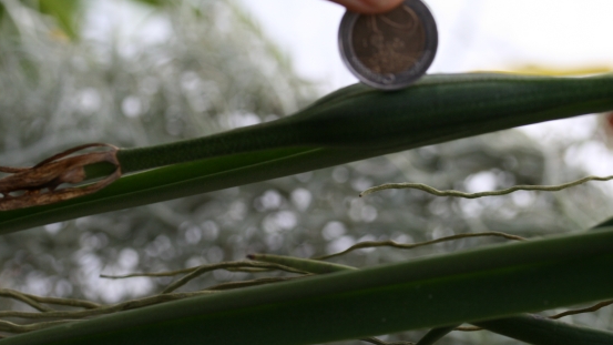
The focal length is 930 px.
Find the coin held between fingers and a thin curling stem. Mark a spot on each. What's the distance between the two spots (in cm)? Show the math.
Coin held between fingers: pixel (389, 44), depth ≈ 23.8 cm
Thin curling stem: pixel (418, 243), depth ≈ 24.9 cm
Difference in the image plane ≈ 5.2 cm
Depth difference = 24.9 − 23.8 = 1.1 cm
Straight-line distance = √(difference in the image plane² + depth difference²) = √(5.2² + 1.1²) = 5.3 cm
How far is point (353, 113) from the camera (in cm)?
20.7
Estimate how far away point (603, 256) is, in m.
0.20
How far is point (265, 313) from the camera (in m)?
0.21
